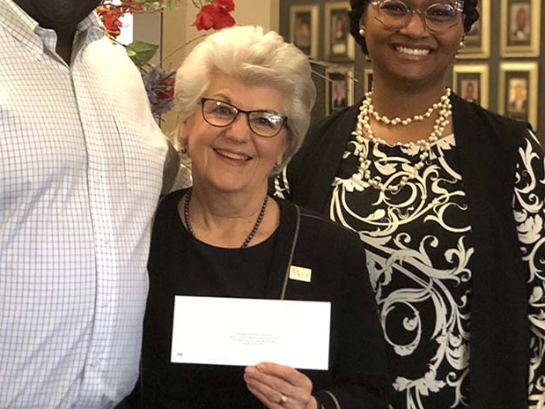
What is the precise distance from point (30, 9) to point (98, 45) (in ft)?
0.79

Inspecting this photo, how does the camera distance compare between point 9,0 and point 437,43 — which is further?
point 437,43

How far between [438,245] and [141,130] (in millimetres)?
605

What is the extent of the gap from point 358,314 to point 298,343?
7.9 inches

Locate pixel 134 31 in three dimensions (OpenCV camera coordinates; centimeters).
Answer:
(-32, -40, 256)

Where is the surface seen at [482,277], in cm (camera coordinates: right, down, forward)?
(39, 14, 211)

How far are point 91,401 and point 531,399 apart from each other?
876 mm

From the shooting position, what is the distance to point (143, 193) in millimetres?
1910

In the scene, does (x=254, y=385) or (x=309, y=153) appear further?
(x=309, y=153)

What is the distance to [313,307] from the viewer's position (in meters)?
1.83

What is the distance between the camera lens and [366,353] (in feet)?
6.51

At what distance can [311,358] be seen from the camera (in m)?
1.83

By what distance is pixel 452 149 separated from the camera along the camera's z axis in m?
2.21

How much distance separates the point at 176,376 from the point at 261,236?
29 centimetres

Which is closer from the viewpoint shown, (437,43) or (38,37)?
(38,37)

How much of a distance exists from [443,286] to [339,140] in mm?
368

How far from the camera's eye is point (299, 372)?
6.14ft

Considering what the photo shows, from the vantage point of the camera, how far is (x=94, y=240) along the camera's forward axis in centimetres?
175

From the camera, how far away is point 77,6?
5.87 ft

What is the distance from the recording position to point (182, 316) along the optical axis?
1.81 metres

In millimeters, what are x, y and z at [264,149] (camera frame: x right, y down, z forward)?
(-14, -98, 1974)
